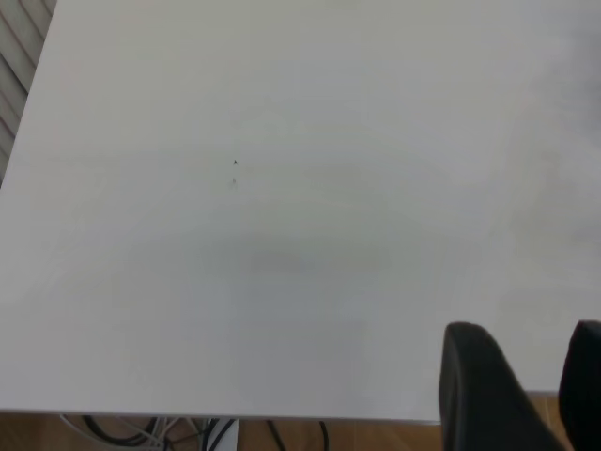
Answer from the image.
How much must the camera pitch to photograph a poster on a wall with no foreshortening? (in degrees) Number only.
64
